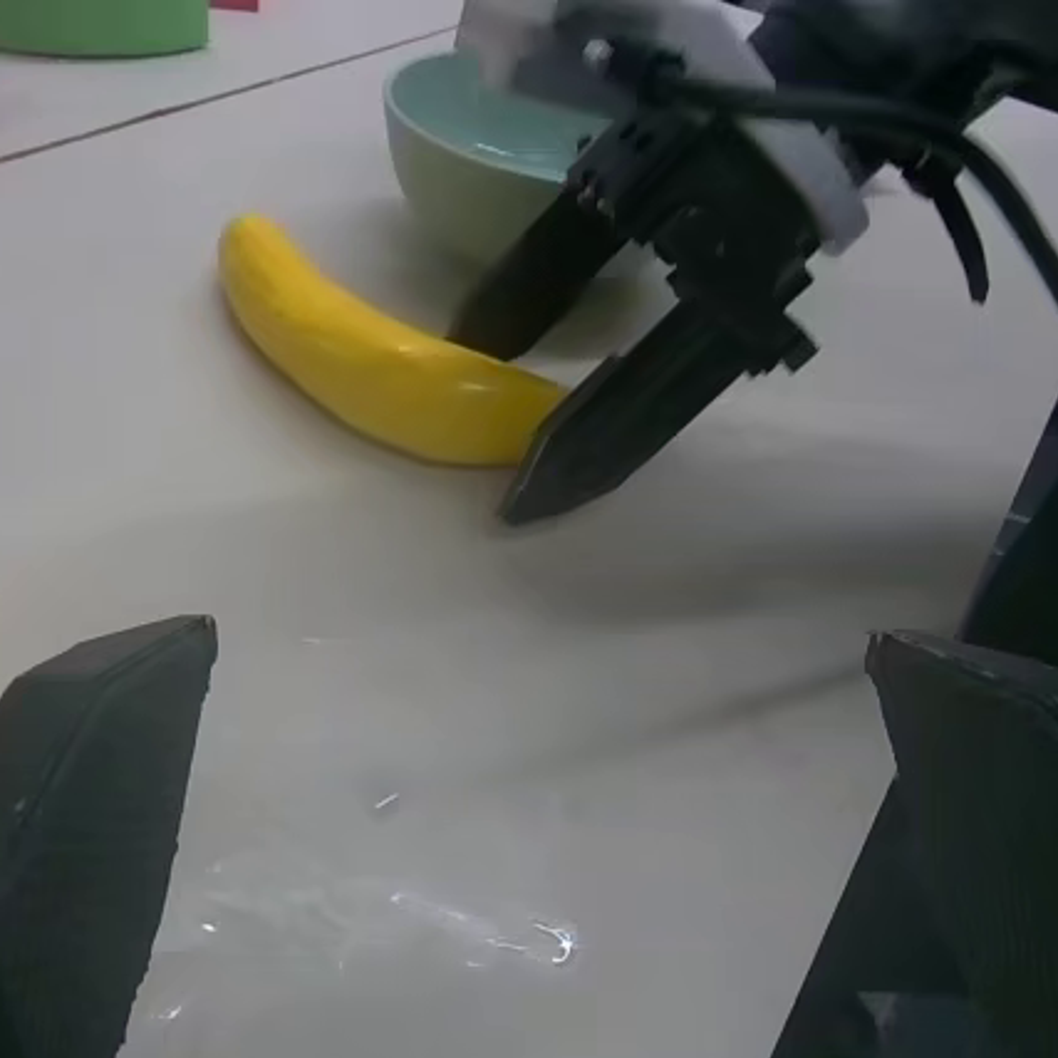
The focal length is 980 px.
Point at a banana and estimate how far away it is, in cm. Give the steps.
Position in the image: (419, 395)
Edges: (335, 416), (391, 317)
Apparent span = sqrt((391 - 335)^2 + (416 - 317)^2) = 114 px
Actual span ≈ 3.2 cm
Distance from the camera = focal length * actual span / apparent span = 980 * 3.2 / 114 = 27.5 cm
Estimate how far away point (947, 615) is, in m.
0.273
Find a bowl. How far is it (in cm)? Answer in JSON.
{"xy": [481, 174], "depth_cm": 30.5}
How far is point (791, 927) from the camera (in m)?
0.201
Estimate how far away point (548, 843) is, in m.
0.206
